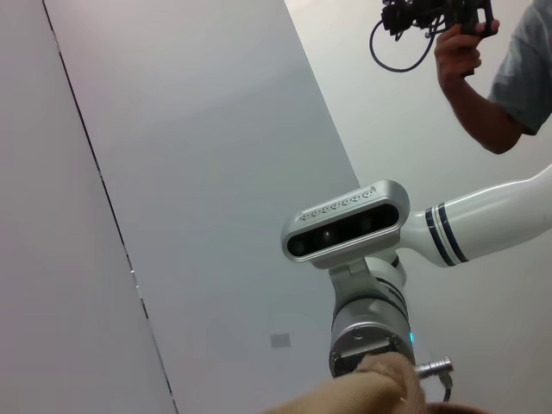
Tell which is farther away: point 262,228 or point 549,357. Point 549,357, by depth.
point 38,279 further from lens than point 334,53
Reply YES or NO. NO.
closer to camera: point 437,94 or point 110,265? Point 110,265 is in front.
